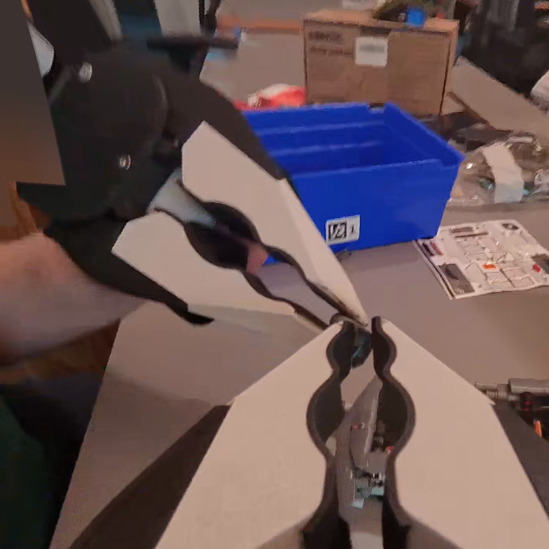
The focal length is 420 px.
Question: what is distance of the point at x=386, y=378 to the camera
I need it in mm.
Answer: 98 mm.

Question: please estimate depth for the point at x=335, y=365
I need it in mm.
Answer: 106 mm.

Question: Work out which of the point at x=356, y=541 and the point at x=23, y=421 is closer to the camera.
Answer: The point at x=356, y=541.

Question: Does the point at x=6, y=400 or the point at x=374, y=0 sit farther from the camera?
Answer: The point at x=374, y=0.

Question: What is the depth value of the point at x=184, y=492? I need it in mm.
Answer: 72 mm.

